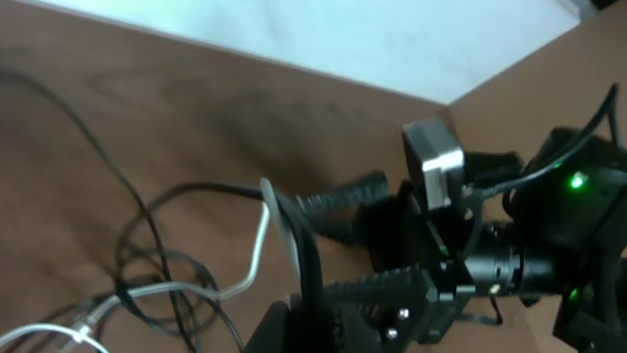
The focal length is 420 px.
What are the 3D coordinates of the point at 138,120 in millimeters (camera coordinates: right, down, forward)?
(-225, -72, 531)

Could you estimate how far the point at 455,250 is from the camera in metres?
0.257

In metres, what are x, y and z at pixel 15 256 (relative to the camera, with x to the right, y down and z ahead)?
(-0.285, 0.077, 0.393)

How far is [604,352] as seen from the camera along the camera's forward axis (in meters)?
0.252

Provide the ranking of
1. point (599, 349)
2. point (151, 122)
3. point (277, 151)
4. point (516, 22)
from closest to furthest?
point (599, 349) < point (151, 122) < point (277, 151) < point (516, 22)

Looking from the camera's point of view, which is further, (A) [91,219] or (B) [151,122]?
(B) [151,122]

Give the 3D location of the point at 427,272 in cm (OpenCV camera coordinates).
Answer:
(6.6, 5.5, 23.9)

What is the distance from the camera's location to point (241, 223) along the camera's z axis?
570mm

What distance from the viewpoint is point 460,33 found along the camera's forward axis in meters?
0.819

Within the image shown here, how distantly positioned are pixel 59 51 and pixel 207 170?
0.746 feet

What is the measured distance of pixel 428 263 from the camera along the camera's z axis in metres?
0.247

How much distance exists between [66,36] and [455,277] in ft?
1.746

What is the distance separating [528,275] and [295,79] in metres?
0.578

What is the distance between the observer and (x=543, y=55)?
95.3 cm

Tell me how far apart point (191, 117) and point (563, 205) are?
0.479m

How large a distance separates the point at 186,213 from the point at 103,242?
0.342 feet

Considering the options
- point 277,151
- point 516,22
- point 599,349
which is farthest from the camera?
point 516,22

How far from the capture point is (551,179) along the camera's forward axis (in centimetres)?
25.3

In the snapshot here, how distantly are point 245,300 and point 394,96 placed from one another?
63.2cm

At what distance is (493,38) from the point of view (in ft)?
2.848

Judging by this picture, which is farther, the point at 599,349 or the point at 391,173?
the point at 391,173

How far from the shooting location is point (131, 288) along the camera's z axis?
17.60 inches

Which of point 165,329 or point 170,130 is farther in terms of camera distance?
point 170,130
